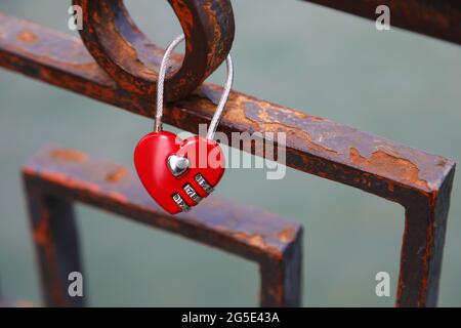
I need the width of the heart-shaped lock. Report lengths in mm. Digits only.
40

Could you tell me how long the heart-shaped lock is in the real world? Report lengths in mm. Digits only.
80

